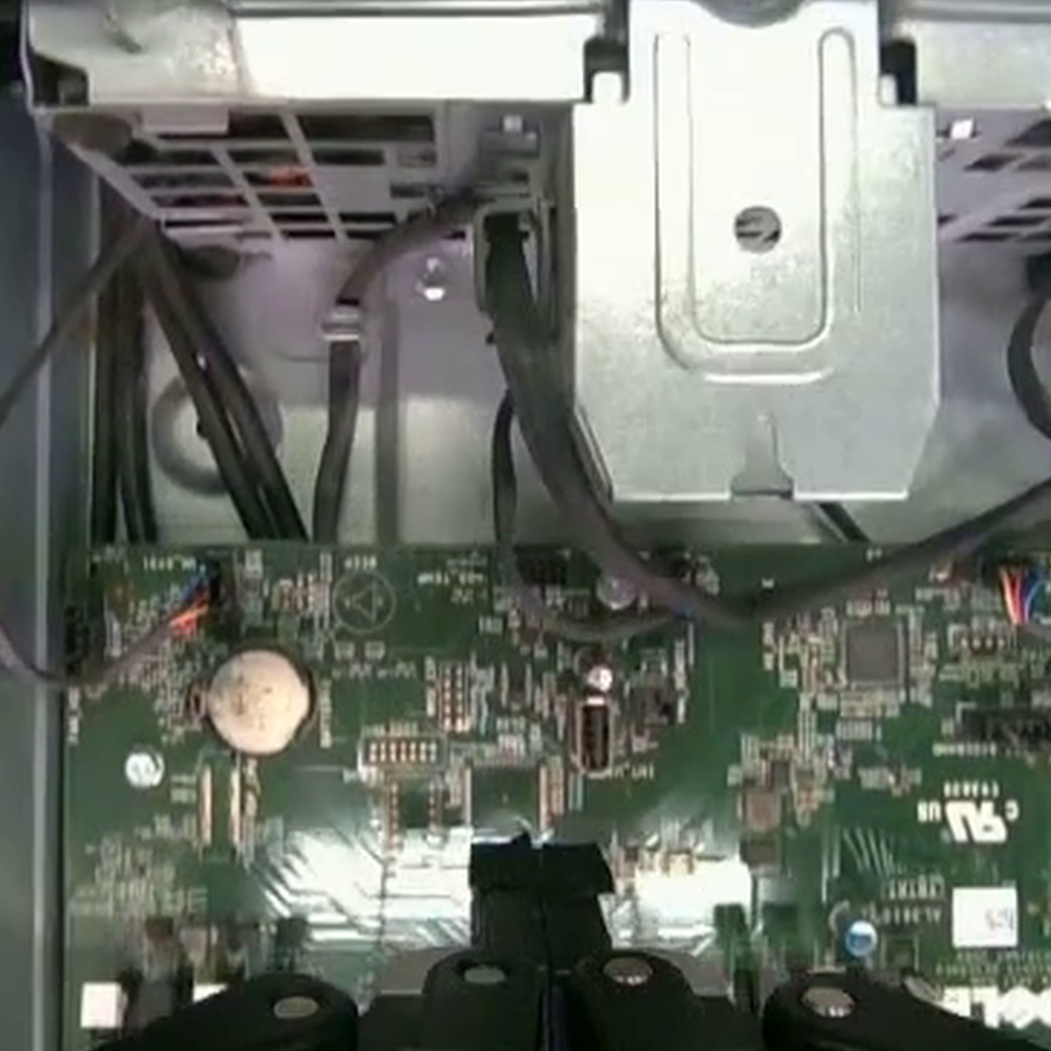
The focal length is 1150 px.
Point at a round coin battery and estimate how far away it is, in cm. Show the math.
Location: (258, 691)
Edges: (219, 739), (299, 659)
Apparent size = √((299 - 219)² + (739 - 659)²) = 113 px
Actual size ≈ 2.2 cm
Depth = focal length × actual size / apparent size = 1150 × 2.2 / 113 = 22.4 cm
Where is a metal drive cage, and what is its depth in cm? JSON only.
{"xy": [746, 180], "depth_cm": 15.2}
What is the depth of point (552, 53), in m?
0.155
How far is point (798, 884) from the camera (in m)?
0.231
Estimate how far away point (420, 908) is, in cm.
23.0
